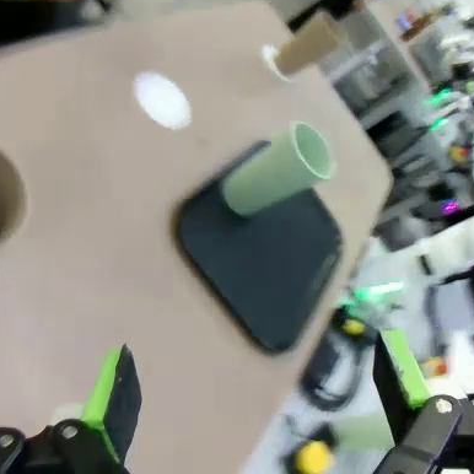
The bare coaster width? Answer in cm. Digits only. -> 11.2
